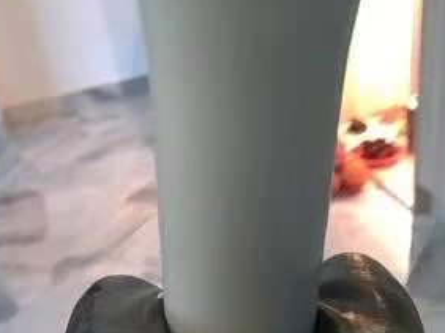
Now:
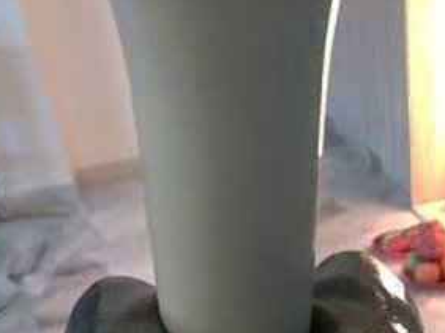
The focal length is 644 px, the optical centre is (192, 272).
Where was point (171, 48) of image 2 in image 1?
moved
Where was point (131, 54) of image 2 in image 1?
moved
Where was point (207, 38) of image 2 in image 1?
moved
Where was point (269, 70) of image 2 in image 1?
moved
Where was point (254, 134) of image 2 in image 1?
moved
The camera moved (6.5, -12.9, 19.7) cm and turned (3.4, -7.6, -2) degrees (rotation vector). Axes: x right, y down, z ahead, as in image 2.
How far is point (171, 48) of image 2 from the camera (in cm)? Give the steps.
Match in image 1: it moved, so can't triangulate
Depth: about 6.4 cm
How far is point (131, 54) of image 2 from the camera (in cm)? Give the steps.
Match in image 1: it moved, so can't triangulate
Depth: about 6.8 cm
